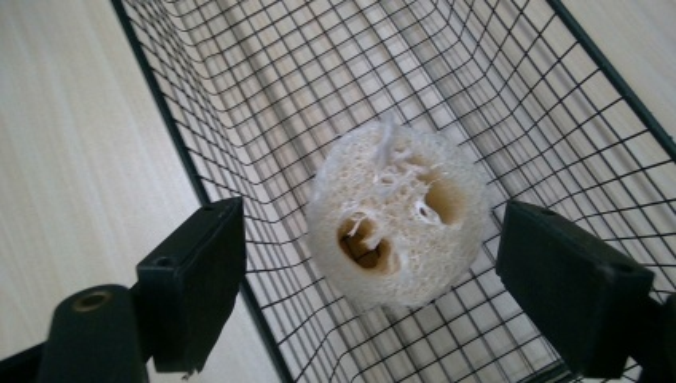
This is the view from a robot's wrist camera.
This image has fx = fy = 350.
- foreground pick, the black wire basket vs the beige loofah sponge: The beige loofah sponge.
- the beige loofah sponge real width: 2.2 inches.
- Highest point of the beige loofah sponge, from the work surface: 3.4 inches.
